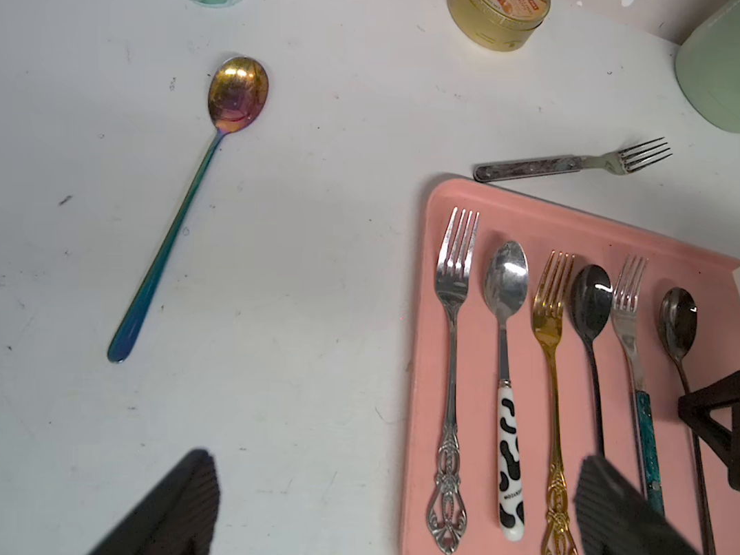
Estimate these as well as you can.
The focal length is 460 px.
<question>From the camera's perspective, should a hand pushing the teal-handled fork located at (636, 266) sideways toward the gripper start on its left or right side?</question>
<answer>right</answer>
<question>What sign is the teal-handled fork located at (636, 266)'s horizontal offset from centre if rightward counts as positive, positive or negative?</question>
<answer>positive</answer>
